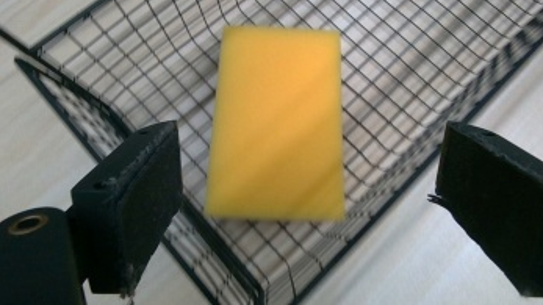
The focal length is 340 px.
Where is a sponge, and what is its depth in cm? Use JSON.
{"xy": [277, 124], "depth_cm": 17.8}
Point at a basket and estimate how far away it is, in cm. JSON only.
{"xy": [432, 24], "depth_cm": 23.3}
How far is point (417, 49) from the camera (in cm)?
22.7
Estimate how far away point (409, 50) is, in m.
0.228
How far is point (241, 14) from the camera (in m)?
0.234
